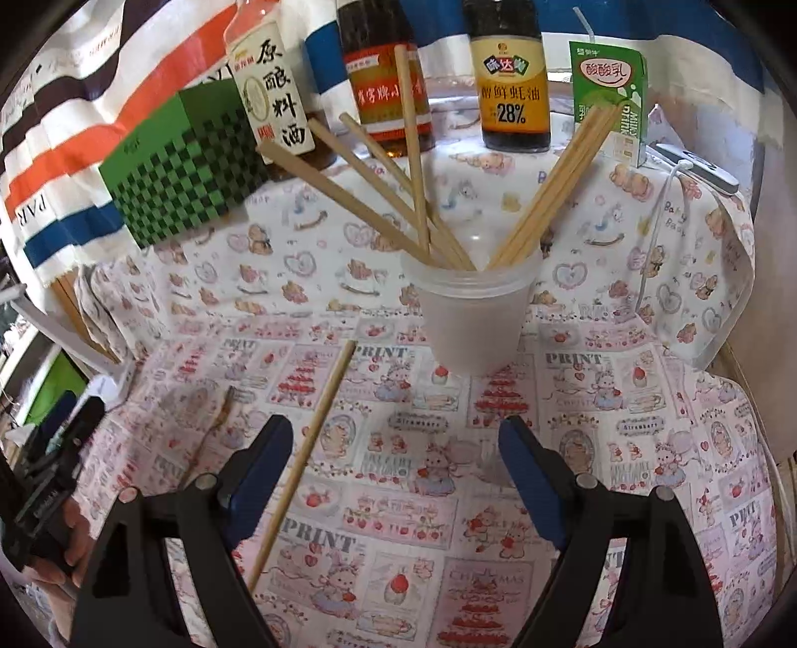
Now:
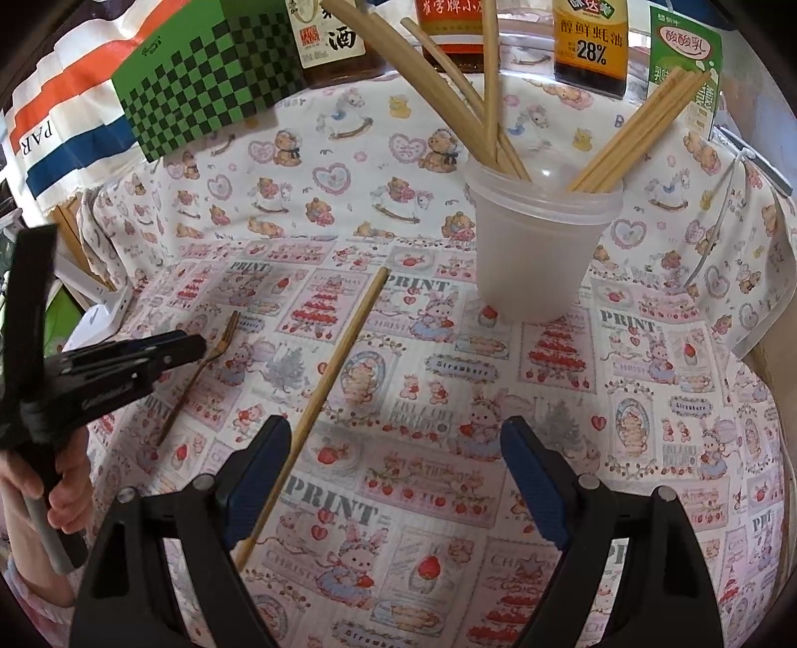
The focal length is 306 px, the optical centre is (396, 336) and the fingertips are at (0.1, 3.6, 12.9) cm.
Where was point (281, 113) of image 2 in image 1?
[250, 210]
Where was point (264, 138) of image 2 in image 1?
[239, 231]
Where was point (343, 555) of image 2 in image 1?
[331, 576]
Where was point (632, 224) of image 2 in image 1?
[572, 266]
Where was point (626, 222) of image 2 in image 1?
[566, 265]
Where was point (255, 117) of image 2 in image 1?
[229, 214]
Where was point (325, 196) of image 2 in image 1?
[296, 279]
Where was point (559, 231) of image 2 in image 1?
[485, 303]
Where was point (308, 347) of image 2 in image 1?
[293, 415]
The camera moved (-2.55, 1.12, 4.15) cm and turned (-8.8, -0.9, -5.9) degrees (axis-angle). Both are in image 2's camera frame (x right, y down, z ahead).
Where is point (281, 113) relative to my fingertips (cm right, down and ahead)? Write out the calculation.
In image 1: (250, 210)
Lens distortion: too large to triangulate
Depth by eye ≈ 18.5 cm
Right of the camera ≈ -9.3 cm
Down from the camera ≈ -18.0 cm
From the fingertips = (right, down, depth) − fingertips = (-9.3, -18.0, 18.5) − (0.1, 3.6, 12.9) = (-9.4, -21.6, 5.6) cm
Between the fingers? no
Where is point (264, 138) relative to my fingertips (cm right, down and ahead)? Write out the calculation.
In image 1: (239, 231)
Lens distortion: too large to triangulate
Depth by eye ≈ 20.5 cm
Right of the camera ≈ -11.4 cm
Down from the camera ≈ -17.1 cm
From the fingertips = (right, down, depth) − fingertips = (-11.4, -17.1, 20.5) − (0.1, 3.6, 12.9) = (-11.5, -20.7, 7.6) cm
Between the fingers? no
